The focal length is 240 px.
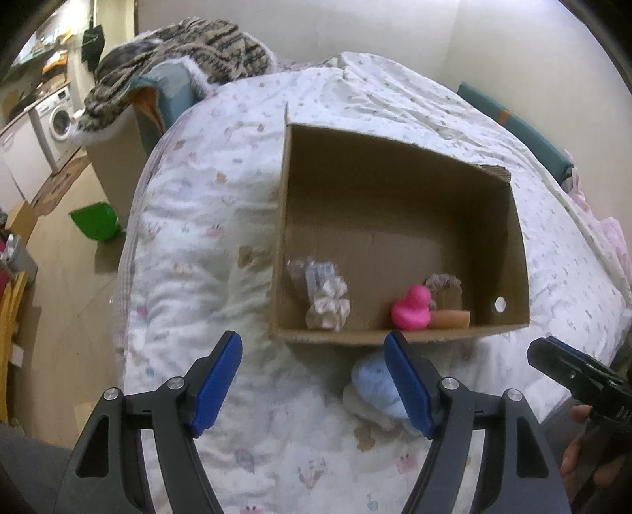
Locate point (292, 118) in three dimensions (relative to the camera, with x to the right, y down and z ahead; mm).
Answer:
(-53, -396, 553)

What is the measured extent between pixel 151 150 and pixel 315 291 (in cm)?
46.3

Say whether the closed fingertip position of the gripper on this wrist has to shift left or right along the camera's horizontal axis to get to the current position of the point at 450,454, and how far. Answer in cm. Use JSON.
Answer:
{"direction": "right", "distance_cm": 3.6}

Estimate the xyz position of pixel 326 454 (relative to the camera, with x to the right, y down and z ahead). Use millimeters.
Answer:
(12, 172, 179)

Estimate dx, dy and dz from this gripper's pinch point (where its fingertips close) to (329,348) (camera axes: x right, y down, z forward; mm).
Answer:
(17, 45, 103)

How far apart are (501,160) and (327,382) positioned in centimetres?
96.3

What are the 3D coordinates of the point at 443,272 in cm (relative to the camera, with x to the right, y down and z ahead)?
(17.6, 0.5, 29.4)

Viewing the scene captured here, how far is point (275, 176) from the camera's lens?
1.256 feet

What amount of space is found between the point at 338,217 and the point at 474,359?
25.1 centimetres

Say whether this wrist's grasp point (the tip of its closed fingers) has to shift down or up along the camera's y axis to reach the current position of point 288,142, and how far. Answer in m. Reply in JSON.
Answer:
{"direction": "up", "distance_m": 0.143}

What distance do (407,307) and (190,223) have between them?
0.941 feet

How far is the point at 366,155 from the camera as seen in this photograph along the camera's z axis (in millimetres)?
228

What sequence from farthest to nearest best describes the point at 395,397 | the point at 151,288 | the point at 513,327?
the point at 151,288, the point at 513,327, the point at 395,397

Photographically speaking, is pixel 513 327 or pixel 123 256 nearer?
pixel 513 327

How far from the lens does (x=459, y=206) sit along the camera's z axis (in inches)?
12.02

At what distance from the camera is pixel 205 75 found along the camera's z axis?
17.00 inches

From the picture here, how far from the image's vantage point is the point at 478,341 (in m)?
0.26

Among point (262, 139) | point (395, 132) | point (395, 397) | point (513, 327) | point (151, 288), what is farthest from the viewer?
point (395, 132)

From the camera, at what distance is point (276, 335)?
159 mm

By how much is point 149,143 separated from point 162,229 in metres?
0.28

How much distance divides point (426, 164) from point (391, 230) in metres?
0.10

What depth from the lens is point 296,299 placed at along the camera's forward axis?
259 mm

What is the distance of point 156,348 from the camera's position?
20.0cm

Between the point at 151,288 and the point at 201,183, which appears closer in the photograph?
the point at 151,288

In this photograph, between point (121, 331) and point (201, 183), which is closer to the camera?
point (121, 331)

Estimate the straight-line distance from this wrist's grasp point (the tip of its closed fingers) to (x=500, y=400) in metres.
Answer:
0.10

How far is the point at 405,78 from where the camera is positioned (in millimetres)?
914
